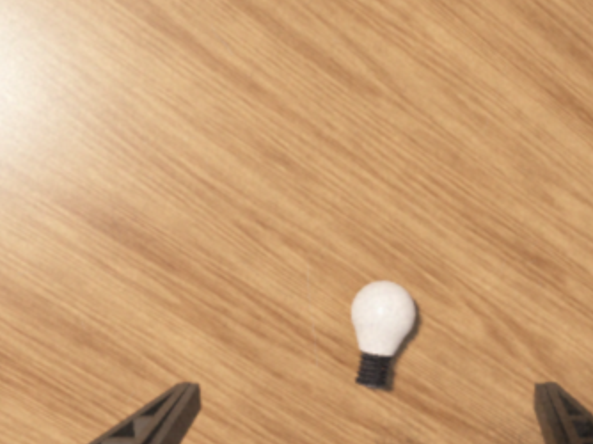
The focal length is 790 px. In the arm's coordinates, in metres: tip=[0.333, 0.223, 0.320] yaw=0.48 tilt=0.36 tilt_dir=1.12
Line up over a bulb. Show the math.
Bulb: at (380, 329)
Spot straight below the gripper: (255, 291)
Gap right in the picture ≈ 0.057 m
Gap up in the picture ≈ -0.017 m
Picture right, in the arm's axes = (cos(yaw), sin(yaw)) = (cos(0.48), sin(0.48)) = (0.887, 0.462)
Picture up, in the arm's axes = (-sin(yaw), cos(yaw)) = (-0.462, 0.887)
Move = gap right × picture right + gap up × picture up = 0.057 × (0.887, 0.462) + (-0.017) × (-0.462, 0.887) = (0.058, 0.011) m
New position = tip + move = (0.333, 0.223) + (0.058, 0.011) = (0.391, 0.234) m
Length of the move = √(0.058² + 0.011²) = 0.059 m
Lined up before the move (within 0.02 m)? 0.059 ≥ 0.02, so no
